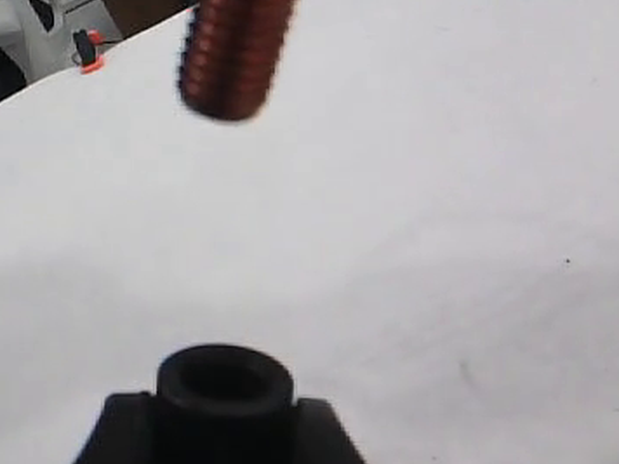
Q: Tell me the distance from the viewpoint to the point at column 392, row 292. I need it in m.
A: 0.360m
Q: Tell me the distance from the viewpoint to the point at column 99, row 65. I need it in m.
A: 0.632m
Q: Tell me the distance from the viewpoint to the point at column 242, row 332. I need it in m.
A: 0.371m
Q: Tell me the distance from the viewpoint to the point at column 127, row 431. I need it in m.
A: 0.107m
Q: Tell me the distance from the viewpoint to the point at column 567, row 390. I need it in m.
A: 0.301m
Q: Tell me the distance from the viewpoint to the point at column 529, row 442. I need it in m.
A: 0.291m
